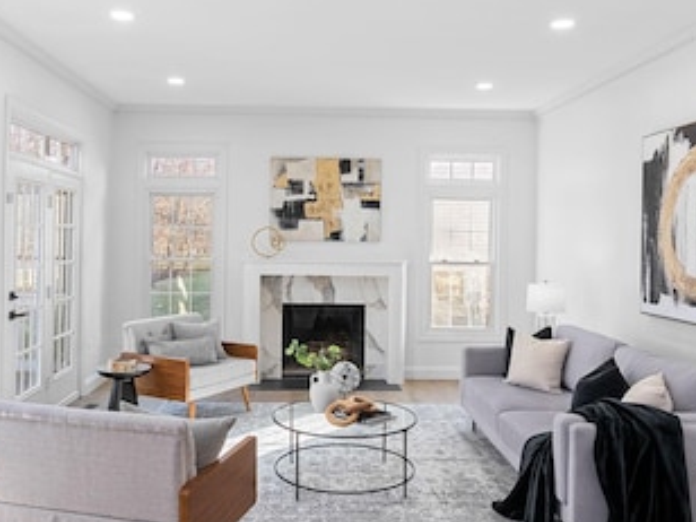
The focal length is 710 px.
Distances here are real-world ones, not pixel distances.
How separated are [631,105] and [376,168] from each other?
2577 millimetres

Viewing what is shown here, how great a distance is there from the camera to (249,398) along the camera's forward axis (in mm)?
6098

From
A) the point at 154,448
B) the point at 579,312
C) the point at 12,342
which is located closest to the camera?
the point at 154,448

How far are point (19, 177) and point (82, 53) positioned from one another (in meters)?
1.00

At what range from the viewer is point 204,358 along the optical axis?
5.75 m

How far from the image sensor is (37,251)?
17.1ft

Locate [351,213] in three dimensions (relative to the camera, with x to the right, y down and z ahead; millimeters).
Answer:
(23, -479, 7006)

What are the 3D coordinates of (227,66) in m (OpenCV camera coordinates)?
(-0.92, -1.48, 5.31)

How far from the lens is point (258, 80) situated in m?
5.73

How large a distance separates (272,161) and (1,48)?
2929 millimetres

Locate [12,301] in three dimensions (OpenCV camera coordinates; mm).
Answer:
(-2297, 272, 4792)

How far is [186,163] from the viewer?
695cm

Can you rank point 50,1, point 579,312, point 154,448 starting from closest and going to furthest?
point 154,448 < point 50,1 < point 579,312

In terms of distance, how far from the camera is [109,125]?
674 centimetres

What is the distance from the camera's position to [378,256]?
23.1ft

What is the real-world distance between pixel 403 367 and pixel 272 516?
11.1 feet

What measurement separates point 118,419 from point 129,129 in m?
4.85

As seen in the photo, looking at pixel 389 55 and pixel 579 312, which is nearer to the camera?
pixel 389 55

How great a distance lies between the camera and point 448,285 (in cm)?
716

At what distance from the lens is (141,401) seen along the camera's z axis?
5.25m

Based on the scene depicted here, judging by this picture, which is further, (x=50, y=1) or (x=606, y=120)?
(x=606, y=120)

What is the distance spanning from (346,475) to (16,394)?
94.4 inches

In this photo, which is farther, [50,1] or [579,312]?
[579,312]
